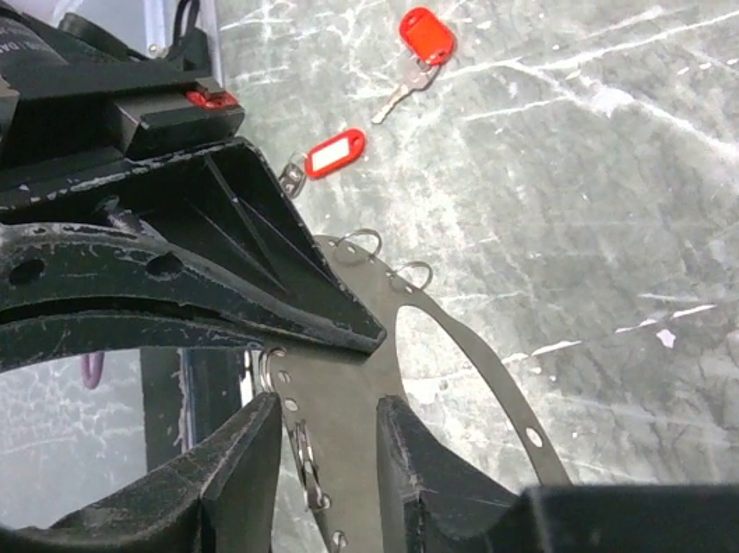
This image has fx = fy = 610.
From the camera's view, is the thin metal key at (421,76) to the left of my hand?
A) Yes
B) No
B
Considering the location of the thin metal key at (421,76), what displacement along the camera's left/right, up/down and forward/back would the red-tagged key at (338,150) need to reach it?
A) 5.1 cm to the left / 3.7 cm up / 2.8 cm back
B) 5.1 cm to the right / 3.7 cm down / 2.8 cm back
C) 5.1 cm to the left / 3.7 cm down / 2.8 cm back
D) 5.1 cm to the right / 3.7 cm up / 2.8 cm back
D
